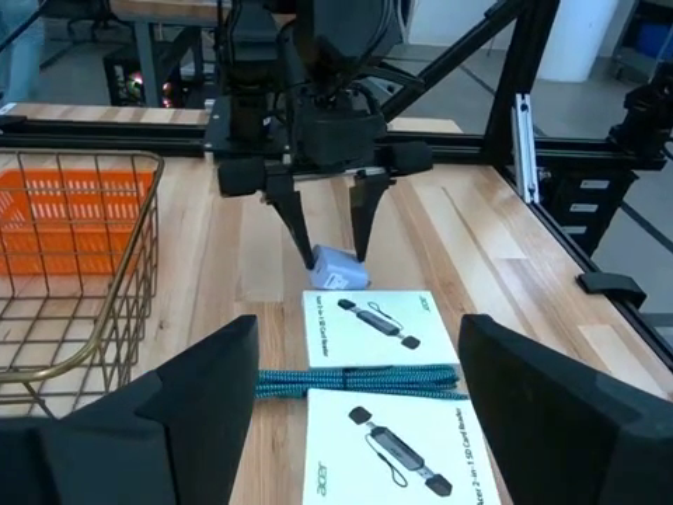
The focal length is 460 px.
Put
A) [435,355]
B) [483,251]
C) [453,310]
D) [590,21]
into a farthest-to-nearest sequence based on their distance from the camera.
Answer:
[590,21] > [483,251] > [453,310] > [435,355]

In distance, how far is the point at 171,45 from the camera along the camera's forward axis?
2266mm

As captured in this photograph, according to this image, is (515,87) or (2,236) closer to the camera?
(2,236)

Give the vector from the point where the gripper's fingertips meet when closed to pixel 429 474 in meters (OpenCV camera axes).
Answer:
(0.049, 0.114, 0.164)

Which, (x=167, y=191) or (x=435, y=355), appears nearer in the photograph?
(x=435, y=355)

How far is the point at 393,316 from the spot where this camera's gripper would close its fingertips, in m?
0.280

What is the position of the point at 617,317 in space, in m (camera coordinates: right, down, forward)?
(0.264, 0.061, 0.431)

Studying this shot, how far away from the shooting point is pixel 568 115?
3.394m

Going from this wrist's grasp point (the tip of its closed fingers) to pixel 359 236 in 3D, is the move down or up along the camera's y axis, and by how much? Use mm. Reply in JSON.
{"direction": "up", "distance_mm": 35}

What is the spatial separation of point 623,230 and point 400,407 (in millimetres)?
2476

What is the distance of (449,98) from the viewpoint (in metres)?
3.307

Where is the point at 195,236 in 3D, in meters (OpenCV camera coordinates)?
(-0.150, -0.017, 0.478)

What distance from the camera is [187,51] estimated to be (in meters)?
2.710

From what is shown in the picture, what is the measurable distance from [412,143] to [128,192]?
291 mm

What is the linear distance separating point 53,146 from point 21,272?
0.271 m

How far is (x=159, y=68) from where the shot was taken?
6.600 ft

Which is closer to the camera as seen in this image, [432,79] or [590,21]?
[432,79]

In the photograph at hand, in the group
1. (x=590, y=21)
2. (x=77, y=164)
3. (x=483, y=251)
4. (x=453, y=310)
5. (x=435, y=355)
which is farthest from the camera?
(x=590, y=21)

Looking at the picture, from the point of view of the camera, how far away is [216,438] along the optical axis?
0.075 metres

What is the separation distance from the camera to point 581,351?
1.284 ft

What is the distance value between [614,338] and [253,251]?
346mm

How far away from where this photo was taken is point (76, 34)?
4.187 meters

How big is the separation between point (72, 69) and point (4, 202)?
3693mm

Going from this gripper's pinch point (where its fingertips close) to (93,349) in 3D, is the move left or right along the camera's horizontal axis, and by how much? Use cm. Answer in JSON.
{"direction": "left", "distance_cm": 11.5}

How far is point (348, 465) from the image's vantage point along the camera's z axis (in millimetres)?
274

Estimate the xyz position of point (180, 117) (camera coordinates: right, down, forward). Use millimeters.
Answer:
(-249, -215, 716)

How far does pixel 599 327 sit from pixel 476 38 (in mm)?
378
